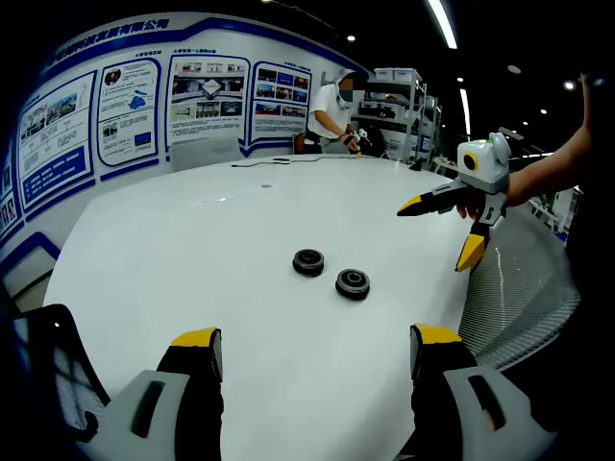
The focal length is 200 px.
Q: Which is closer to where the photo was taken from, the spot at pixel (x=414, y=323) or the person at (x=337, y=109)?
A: The spot at pixel (x=414, y=323)
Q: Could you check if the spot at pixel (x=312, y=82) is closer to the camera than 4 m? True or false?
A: True
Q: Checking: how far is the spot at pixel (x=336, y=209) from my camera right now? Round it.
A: 0.50 m
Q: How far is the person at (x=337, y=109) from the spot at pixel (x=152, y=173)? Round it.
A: 1.91 m
